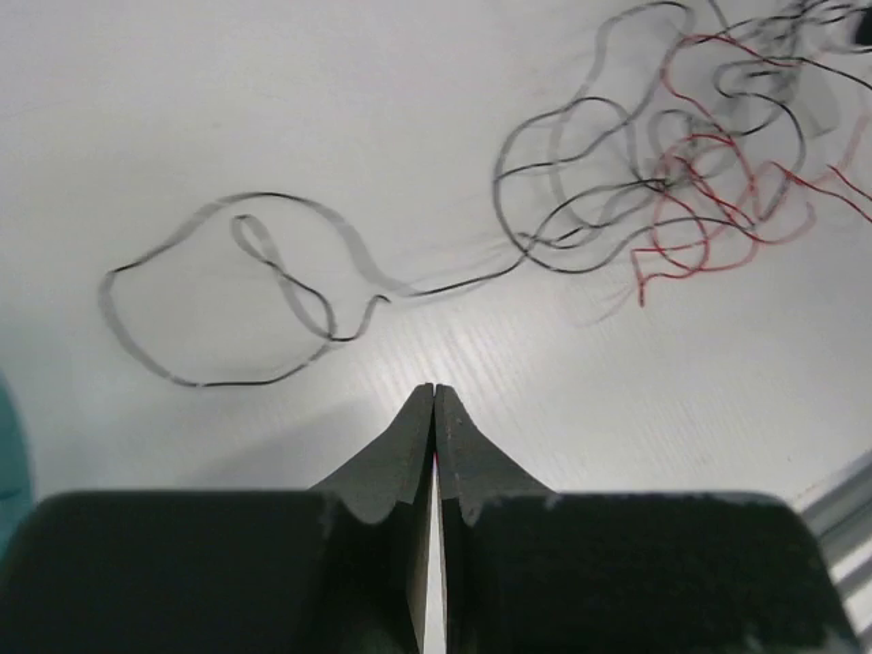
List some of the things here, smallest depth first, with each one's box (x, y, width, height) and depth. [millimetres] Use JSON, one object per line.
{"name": "black wire", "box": [98, 0, 774, 388], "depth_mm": 283}
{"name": "red wire", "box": [631, 34, 241, 273], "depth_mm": 303}

